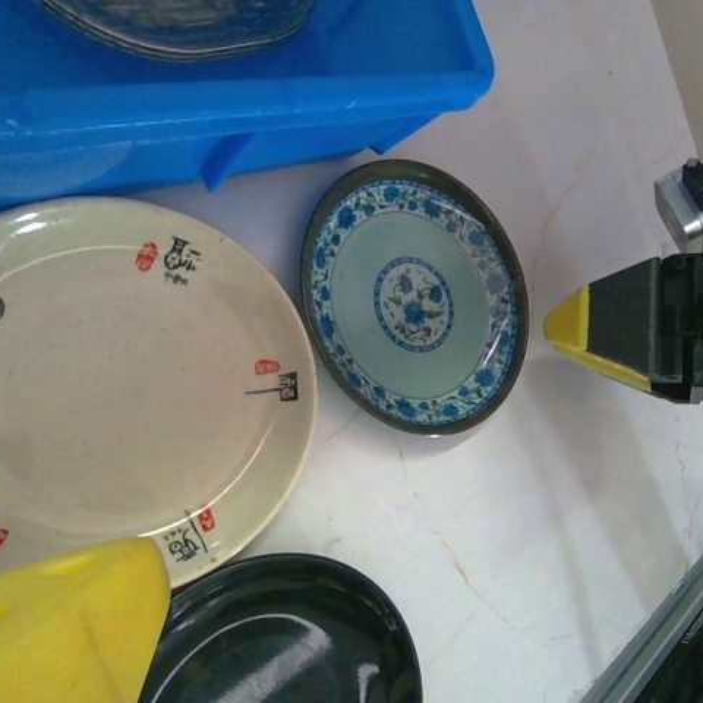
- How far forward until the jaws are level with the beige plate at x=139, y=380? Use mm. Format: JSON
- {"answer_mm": 133}
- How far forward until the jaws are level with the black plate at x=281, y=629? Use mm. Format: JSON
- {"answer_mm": 96}
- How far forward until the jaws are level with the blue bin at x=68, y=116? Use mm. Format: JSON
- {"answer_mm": 86}
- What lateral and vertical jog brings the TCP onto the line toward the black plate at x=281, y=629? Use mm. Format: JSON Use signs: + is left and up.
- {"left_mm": 65, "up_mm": -137}
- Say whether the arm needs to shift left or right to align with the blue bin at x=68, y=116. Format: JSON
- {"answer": "left"}
